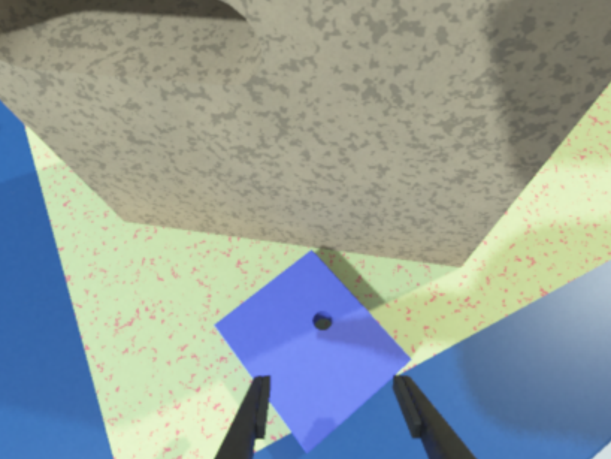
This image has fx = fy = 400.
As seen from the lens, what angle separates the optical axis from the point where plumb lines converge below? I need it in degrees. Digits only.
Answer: 27
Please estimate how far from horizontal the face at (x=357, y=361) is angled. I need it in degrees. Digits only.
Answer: 0
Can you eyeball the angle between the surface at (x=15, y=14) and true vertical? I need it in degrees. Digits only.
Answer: 44
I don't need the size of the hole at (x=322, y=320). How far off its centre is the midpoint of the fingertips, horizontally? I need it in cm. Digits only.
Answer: 3
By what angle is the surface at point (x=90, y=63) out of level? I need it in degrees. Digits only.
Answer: 0
